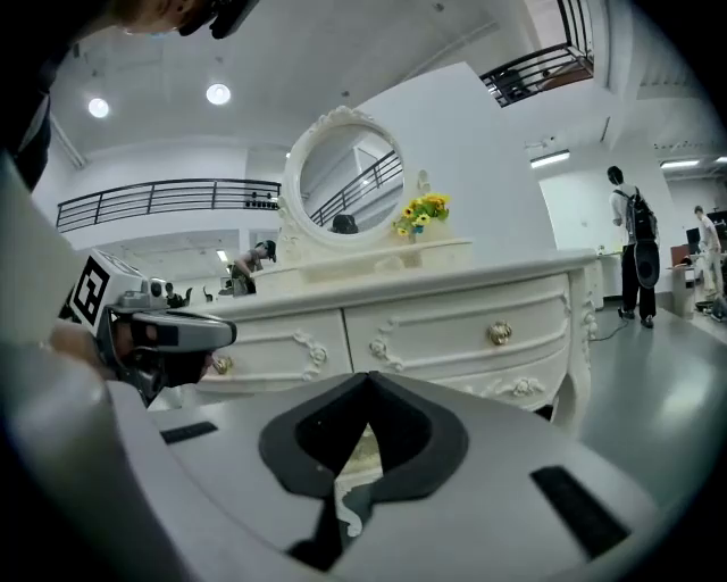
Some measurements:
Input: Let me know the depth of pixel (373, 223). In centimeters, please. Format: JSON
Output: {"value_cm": 66.1}
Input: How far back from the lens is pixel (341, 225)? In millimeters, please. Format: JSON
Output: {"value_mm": 659}
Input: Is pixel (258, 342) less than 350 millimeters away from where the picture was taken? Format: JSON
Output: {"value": true}
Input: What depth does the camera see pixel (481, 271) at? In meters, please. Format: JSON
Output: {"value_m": 0.187}
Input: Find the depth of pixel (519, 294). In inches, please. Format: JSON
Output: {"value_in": 7.4}
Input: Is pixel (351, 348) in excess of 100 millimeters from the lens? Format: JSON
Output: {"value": true}
